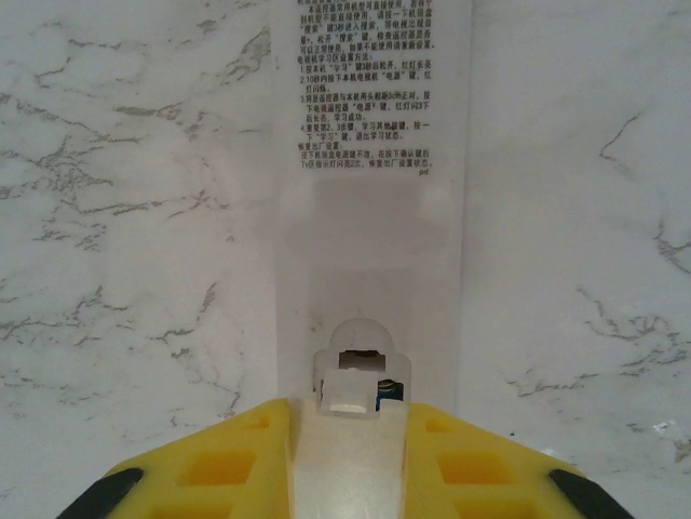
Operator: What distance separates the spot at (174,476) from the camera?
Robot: Depth: 63 mm.
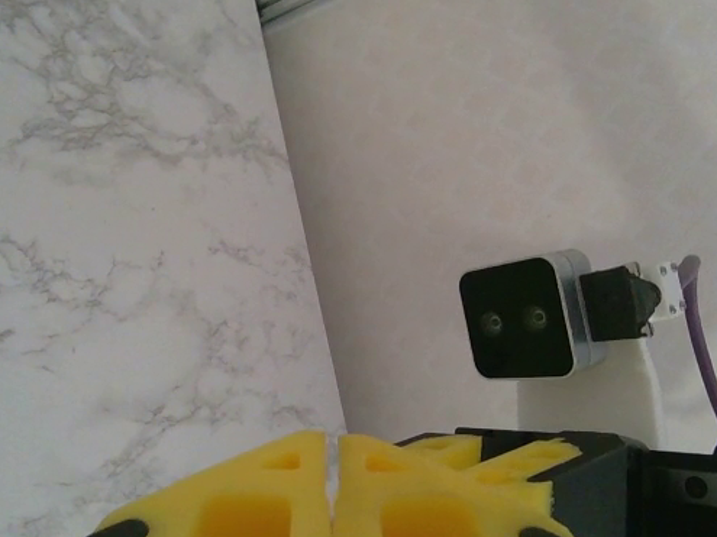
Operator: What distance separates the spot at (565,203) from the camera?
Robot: Depth: 661 mm.
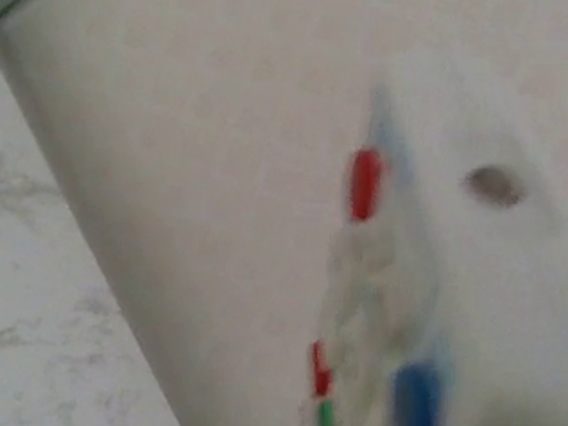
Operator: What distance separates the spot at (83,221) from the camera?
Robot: Depth: 751 mm.
